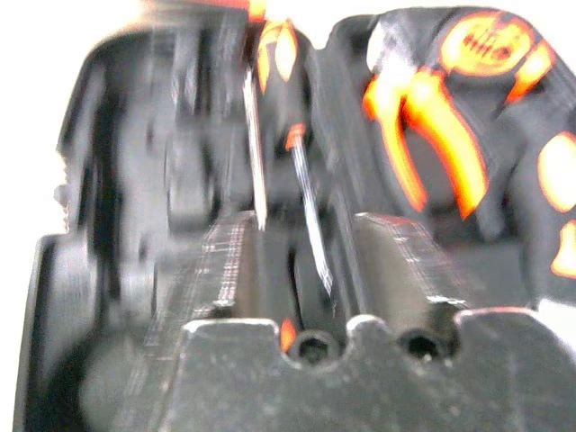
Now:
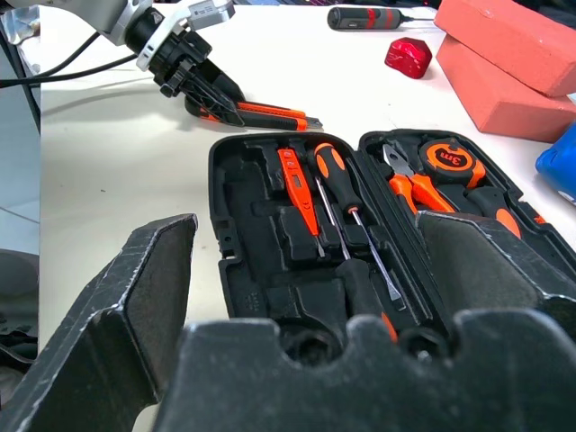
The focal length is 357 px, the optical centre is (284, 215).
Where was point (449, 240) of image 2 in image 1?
on the gripper
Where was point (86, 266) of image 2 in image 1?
out of view
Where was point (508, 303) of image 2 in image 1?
on the gripper
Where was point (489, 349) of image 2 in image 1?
on the gripper
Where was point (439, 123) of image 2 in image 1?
out of view
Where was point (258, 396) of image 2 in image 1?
on the gripper
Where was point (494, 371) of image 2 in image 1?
on the gripper
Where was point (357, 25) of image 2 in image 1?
out of view
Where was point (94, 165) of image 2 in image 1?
out of view
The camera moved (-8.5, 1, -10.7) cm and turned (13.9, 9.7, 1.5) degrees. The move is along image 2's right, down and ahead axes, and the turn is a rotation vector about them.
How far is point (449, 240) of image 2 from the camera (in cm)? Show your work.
In image 1: it moves with the camera, so can't triangulate
Depth by eye ≈ 8.3 cm
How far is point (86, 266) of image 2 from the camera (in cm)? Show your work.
In image 1: out of view, so can't triangulate
Depth by eye ≈ 24.4 cm
